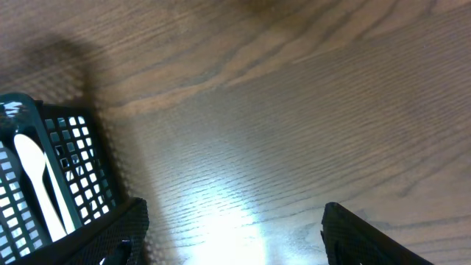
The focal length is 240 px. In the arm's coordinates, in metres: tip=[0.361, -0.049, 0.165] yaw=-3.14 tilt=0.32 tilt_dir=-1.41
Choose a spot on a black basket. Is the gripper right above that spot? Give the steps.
Black basket: pixel (59, 127)
Where the gripper would land: (242, 145)
Offset right in the image ~ -0.166 m
Offset up in the image ~ 0.024 m
Image right, in the arm's axes = (cos(yaw), sin(yaw)) = (cos(-3.14), sin(-3.14)) = (-1.000, -0.002)
Image up, in the arm's axes = (-sin(yaw), cos(yaw)) = (0.002, -1.000)
Move = offset right * image right + offset up * image up = -0.166 * (-1.000, -0.002) + 0.024 * (0.002, -1.000) = (0.166, -0.024) m
New position = tip + move = (0.361, -0.049) + (0.166, -0.024) = (0.527, -0.073) m
Length of the move = sqrt(0.166**2 + (-0.024)**2) = 0.168 m
Lined up (within 0.02 m)? 0.168 >= 0.02, so no
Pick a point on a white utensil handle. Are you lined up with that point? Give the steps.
White utensil handle: pixel (54, 220)
Where the gripper would land: (242, 145)
Offset right in the image ~ -0.222 m
Offset up in the image ~ -0.093 m
Image right, in the arm's axes = (cos(yaw), sin(yaw)) = (cos(-3.14), sin(-3.14)) = (-1.000, -0.002)
Image up, in the arm's axes = (-sin(yaw), cos(yaw)) = (0.002, -1.000)
Move = offset right * image right + offset up * image up = -0.222 * (-1.000, -0.002) + (-0.093) * (0.002, -1.000) = (0.222, 0.093) m
New position = tip + move = (0.361, -0.049) + (0.222, 0.093) = (0.583, 0.044) m
Length of the move = sqrt(0.222**2 + 0.093**2) = 0.241 m
Lined up (within 0.02 m)? 0.241 >= 0.02, so no
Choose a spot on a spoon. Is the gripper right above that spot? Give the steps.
Spoon: pixel (30, 152)
Where the gripper would land: (242, 145)
Offset right in the image ~ -0.242 m
Offset up in the image ~ -0.010 m
Image right, in the arm's axes = (cos(yaw), sin(yaw)) = (cos(-3.14), sin(-3.14)) = (-1.000, -0.002)
Image up, in the arm's axes = (-sin(yaw), cos(yaw)) = (0.002, -1.000)
Move = offset right * image right + offset up * image up = -0.242 * (-1.000, -0.002) + (-0.010) * (0.002, -1.000) = (0.242, 0.010) m
New position = tip + move = (0.361, -0.049) + (0.242, 0.010) = (0.603, -0.039) m
Length of the move = sqrt(0.242**2 + 0.010**2) = 0.242 m
Lined up (within 0.02 m)? 0.242 >= 0.02, so no
